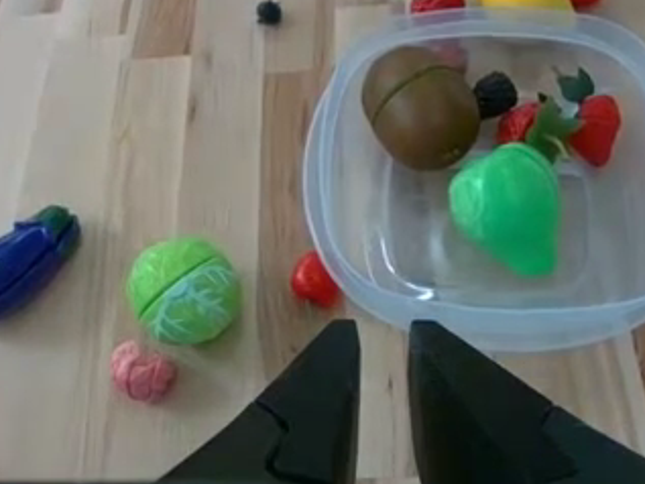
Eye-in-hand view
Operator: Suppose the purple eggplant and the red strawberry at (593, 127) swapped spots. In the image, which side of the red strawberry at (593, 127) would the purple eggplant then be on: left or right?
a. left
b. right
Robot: b. right
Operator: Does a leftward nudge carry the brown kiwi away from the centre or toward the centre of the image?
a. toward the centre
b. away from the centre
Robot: a. toward the centre
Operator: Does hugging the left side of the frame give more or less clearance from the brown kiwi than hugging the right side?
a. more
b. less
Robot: a. more
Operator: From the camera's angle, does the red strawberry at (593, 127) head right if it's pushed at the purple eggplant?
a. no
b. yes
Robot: a. no
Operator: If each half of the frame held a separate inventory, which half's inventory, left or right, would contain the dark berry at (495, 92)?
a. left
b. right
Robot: b. right
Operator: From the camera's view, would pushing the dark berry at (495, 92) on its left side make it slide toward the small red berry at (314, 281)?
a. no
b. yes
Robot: a. no
